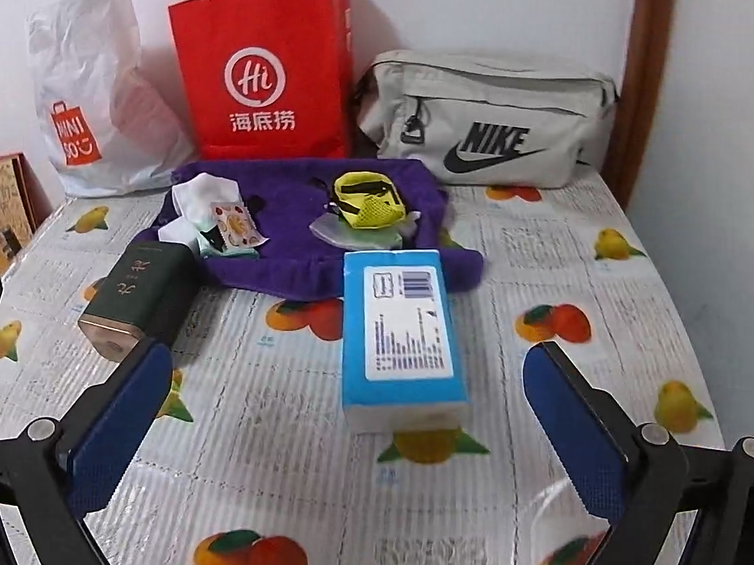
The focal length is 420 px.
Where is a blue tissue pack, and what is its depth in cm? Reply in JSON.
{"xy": [401, 377], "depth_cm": 27.9}
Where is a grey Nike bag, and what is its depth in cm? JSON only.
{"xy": [483, 119], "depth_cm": 51.2}
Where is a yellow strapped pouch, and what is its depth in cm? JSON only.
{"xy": [367, 201], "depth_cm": 43.0}
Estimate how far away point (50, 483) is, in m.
0.048
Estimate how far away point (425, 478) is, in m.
0.265
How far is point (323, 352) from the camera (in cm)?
36.8
